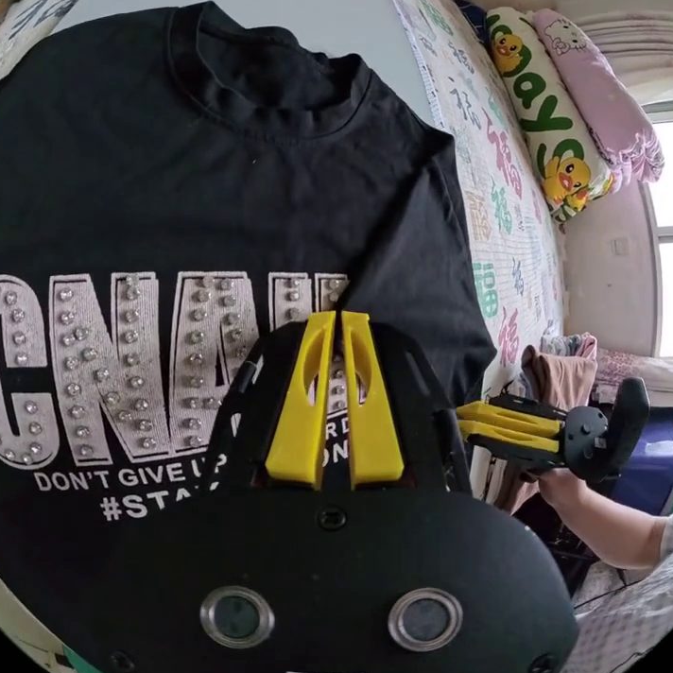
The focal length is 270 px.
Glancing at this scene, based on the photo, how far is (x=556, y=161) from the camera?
1.902 feet

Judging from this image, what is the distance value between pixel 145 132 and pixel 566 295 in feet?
5.04

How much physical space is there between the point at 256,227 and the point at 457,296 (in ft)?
0.70

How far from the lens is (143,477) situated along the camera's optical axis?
4.48 inches

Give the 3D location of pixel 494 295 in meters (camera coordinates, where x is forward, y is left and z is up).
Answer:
(0.371, -0.250, 0.060)

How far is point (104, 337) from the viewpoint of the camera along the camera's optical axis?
0.10m

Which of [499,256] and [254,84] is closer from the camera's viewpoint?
[254,84]

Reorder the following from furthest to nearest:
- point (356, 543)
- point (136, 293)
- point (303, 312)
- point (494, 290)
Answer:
1. point (494, 290)
2. point (303, 312)
3. point (136, 293)
4. point (356, 543)

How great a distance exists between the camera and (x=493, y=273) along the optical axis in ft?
1.21

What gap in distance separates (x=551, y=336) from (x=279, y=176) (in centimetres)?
80.1

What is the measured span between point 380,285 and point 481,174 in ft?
1.14

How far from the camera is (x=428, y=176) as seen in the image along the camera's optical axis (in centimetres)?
22.9

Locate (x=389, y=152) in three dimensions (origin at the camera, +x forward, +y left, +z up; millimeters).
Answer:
(202, -49, 166)

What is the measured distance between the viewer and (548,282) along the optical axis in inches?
26.97

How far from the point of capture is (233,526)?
4.7 cm

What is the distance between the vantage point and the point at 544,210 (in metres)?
0.74

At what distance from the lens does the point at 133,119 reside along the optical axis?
0.09 meters

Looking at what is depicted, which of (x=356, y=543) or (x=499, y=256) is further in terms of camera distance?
(x=499, y=256)

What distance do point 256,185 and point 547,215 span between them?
1.16 meters

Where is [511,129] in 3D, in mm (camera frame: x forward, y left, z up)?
(549, -552, 628)

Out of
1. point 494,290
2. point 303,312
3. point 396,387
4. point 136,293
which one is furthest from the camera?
point 494,290

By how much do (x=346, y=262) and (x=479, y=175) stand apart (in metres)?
0.35

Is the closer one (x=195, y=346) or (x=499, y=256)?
(x=195, y=346)
